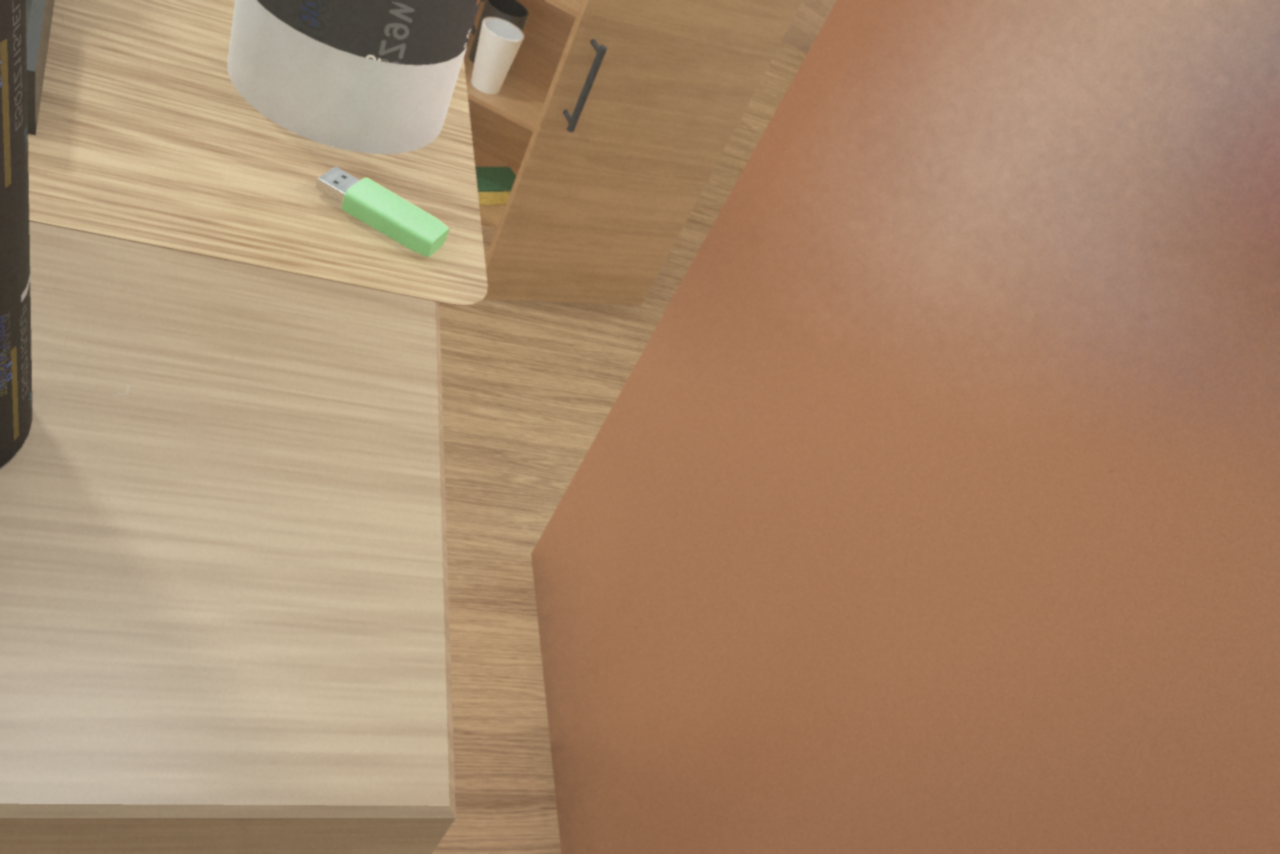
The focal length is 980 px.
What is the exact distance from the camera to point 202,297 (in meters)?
0.303

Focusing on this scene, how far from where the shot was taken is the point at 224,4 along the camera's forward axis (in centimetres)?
42.1

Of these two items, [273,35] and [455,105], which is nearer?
[273,35]

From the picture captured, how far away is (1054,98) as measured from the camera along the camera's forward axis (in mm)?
557

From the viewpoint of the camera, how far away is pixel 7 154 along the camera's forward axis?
0.599 ft

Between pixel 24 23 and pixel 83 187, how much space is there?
6.11 inches

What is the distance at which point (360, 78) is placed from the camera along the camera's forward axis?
364 millimetres

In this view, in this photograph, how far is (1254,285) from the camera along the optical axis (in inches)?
16.88

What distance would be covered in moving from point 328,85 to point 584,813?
0.830 meters

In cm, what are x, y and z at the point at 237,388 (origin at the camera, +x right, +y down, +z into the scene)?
(-11.7, -1.1, 28.5)

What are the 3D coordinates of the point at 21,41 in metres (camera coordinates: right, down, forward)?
(-0.110, -0.069, 0.174)

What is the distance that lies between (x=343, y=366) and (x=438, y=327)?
0.042 m

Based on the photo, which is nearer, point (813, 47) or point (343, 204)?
point (343, 204)

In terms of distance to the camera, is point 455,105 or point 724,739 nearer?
point 455,105

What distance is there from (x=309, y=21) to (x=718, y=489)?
0.571 m

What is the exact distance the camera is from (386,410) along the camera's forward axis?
0.302 m

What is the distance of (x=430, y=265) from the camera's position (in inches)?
14.07

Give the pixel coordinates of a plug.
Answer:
(385, 211)
